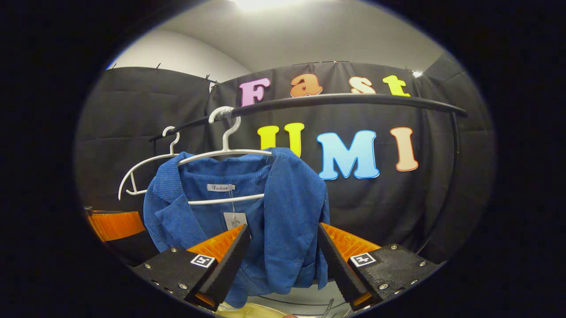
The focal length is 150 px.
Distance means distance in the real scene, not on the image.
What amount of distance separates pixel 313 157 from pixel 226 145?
645 millimetres

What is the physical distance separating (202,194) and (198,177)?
3.8 cm

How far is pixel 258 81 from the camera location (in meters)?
0.949

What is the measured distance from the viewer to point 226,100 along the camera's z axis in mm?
997

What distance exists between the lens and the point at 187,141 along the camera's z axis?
0.948 meters

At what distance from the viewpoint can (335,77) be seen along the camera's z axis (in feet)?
2.592

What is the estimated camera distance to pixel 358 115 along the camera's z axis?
73.2 centimetres

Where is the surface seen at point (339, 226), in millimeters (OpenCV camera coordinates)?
(331, 432, 716)

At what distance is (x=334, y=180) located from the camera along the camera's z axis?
2.470ft

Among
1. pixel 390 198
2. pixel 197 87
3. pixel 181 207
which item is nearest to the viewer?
pixel 181 207

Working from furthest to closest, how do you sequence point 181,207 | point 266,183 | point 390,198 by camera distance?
point 390,198
point 266,183
point 181,207

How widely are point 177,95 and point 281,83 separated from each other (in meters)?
0.898

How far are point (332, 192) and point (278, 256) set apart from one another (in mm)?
573

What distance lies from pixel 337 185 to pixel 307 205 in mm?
548

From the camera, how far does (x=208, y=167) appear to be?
236 millimetres

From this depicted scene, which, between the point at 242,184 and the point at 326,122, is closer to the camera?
the point at 242,184

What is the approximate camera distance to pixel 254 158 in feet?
0.918

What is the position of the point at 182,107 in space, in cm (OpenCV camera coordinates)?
(-85.7, -52.5, 86.8)

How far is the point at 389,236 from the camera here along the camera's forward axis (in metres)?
0.612

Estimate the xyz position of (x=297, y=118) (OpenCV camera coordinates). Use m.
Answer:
(0.084, -0.322, 0.868)

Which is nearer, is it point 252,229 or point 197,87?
point 252,229

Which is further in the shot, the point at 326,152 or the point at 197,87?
the point at 197,87

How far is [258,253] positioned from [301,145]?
2.305 feet
